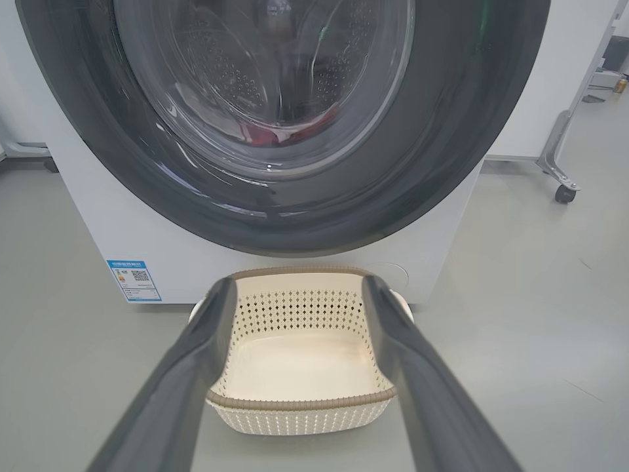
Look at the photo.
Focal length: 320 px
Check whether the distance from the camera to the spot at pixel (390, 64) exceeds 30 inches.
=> No
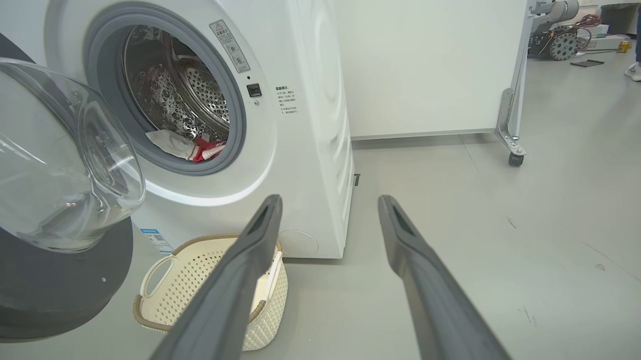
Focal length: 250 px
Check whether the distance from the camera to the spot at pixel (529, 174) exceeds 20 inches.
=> Yes
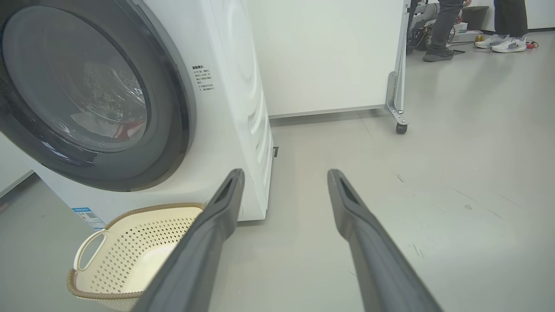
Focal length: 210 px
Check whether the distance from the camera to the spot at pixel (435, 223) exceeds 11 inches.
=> Yes
